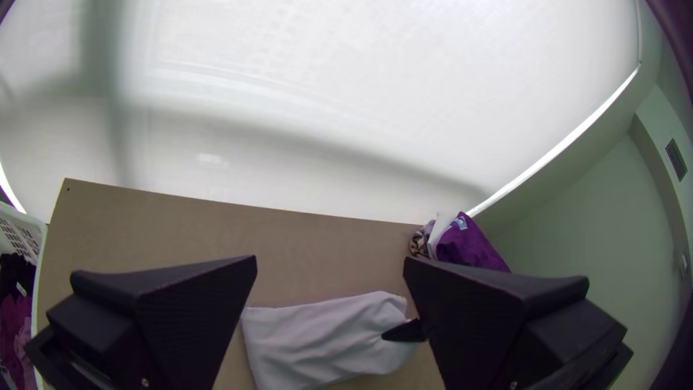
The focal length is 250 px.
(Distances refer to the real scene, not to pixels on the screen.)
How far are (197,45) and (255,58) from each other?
9.5cm

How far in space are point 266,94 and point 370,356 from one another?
1.702 feet

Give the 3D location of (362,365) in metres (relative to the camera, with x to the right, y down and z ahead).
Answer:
(0.065, 0.320, 0.401)

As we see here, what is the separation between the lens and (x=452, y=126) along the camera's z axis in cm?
53.6

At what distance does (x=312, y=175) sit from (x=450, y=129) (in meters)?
0.361

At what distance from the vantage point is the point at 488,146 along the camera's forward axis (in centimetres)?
63.3

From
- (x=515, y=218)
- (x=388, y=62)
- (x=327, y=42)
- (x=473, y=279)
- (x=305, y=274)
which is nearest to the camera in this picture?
(x=473, y=279)

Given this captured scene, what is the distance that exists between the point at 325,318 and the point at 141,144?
1.675ft

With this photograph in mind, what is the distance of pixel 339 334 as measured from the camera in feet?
1.400

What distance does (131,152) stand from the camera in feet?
1.318

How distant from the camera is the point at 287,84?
37.7 cm

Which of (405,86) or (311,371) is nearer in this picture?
(311,371)

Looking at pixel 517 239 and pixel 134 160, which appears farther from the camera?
pixel 517 239

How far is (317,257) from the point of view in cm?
53.1

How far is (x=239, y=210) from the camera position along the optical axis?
1.630ft

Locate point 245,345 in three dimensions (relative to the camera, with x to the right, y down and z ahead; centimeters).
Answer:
(-14.3, 24.8, 35.5)

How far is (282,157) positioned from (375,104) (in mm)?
225

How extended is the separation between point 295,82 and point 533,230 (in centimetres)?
204.2

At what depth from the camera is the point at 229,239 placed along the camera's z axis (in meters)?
0.453

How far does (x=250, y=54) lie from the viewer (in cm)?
31.4

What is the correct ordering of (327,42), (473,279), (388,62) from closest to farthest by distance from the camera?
(473,279)
(327,42)
(388,62)

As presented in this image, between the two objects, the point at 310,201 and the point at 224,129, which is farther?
the point at 310,201

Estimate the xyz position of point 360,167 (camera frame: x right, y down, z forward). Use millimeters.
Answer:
(79, -80, 618)
